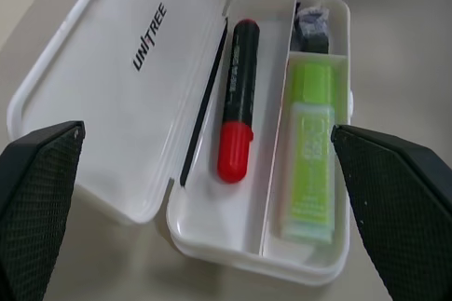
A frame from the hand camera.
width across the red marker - 0.7 inches
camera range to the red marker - 8.3 inches
